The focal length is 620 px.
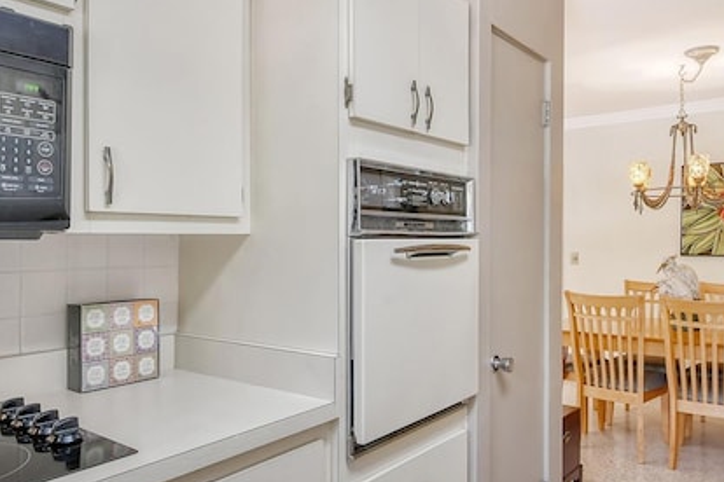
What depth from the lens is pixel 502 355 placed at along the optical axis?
2.12 metres

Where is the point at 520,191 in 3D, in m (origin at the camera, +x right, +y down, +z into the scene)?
(0.56, -0.18, 2.24)

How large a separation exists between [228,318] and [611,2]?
2.56 meters

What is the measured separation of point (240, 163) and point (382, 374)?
656 mm

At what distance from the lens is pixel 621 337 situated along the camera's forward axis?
368 cm

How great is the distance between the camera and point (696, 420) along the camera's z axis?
4565 mm

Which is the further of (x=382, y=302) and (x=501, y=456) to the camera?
(x=501, y=456)

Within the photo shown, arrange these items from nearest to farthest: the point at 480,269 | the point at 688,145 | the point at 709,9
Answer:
the point at 480,269
the point at 709,9
the point at 688,145

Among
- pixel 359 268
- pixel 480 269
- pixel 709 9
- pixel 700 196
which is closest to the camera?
pixel 359 268

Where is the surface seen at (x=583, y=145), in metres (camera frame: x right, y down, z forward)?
(2.11, -0.91, 6.07)

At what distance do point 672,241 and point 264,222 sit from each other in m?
4.86

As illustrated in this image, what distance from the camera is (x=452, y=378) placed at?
5.80 feet

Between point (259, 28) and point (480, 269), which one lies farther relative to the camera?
point (480, 269)

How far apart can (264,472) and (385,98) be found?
939 millimetres

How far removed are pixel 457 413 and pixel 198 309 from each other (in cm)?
83

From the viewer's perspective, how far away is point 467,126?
1.91 m

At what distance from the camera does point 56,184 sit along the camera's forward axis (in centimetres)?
116

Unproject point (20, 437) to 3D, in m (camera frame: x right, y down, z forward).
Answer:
(-0.64, 0.37, 1.13)

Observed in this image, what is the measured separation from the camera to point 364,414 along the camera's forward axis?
1454 millimetres

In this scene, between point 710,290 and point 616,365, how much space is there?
1474 mm

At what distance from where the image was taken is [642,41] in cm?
374

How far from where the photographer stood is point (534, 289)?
235 centimetres

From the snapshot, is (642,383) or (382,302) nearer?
(382,302)
